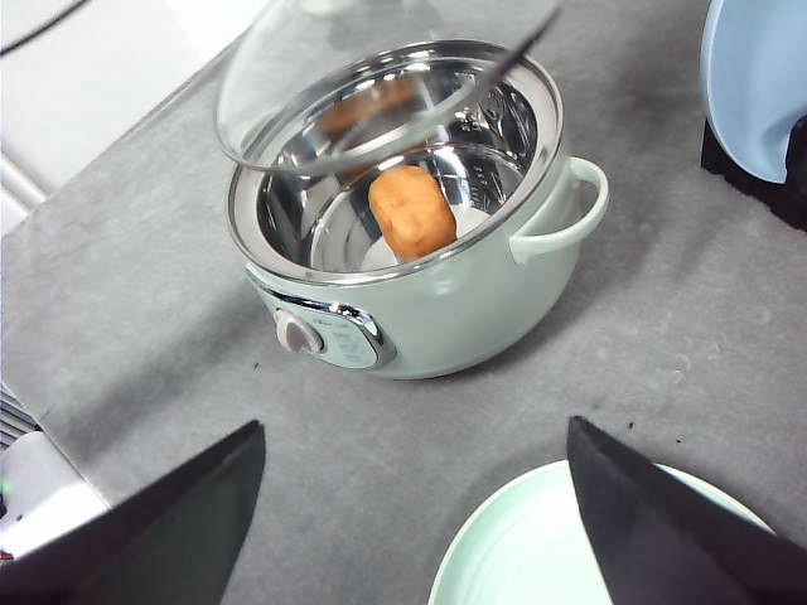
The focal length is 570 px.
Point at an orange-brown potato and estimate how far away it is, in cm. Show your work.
Pixel: (410, 208)
Opposite edges: (380, 226), (442, 195)
Size in the image = √((442 − 380)² + (226 − 195)²) = 69 px
True size ≈ 5.1 cm
Depth = focal length × true size ÷ size in the image = 570 × 5.1 ÷ 69 = 42.1 cm
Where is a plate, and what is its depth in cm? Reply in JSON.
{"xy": [520, 551], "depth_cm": 33.3}
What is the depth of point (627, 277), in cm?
42.9
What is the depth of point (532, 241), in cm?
32.4
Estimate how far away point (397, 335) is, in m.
0.35
